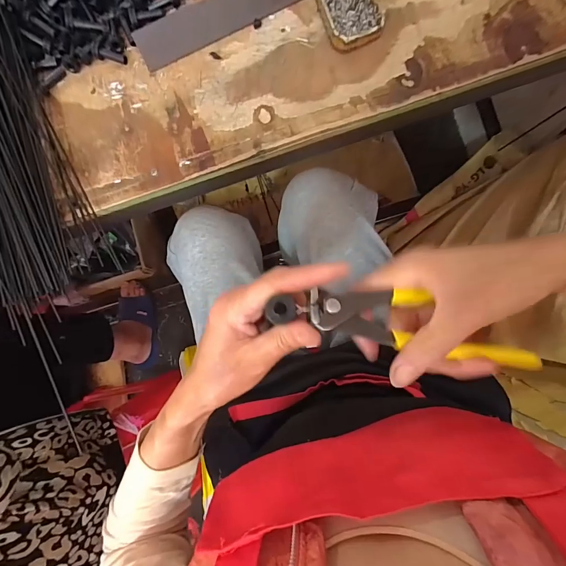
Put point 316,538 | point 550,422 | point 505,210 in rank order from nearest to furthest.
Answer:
point 316,538, point 550,422, point 505,210

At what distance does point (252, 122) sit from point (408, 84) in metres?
0.180

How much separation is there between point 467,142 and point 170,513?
3.929 ft

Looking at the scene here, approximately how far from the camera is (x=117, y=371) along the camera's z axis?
1.125 metres

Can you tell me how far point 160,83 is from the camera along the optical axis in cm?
42.4

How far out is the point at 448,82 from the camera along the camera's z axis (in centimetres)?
39.0

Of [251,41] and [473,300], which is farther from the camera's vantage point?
[251,41]

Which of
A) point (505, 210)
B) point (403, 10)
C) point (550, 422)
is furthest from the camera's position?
point (505, 210)

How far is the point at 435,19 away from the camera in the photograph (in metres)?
0.401

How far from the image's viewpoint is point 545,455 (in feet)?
0.678

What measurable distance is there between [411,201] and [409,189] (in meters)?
0.088

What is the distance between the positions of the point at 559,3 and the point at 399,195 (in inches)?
27.77

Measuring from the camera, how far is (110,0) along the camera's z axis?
0.428m

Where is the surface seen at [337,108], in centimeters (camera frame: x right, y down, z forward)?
(6.2, -19.6, 40.2)

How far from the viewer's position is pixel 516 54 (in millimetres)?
385

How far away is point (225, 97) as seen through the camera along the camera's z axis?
1.369ft

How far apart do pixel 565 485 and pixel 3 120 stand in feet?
1.982

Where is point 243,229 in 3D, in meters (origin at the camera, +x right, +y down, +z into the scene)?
(-0.058, -0.075, 0.496)

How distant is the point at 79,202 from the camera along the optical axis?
416mm

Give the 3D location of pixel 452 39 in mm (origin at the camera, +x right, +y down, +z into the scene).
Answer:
(187, -266, 395)

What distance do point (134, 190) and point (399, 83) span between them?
33.0cm

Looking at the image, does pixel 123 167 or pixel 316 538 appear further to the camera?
pixel 123 167
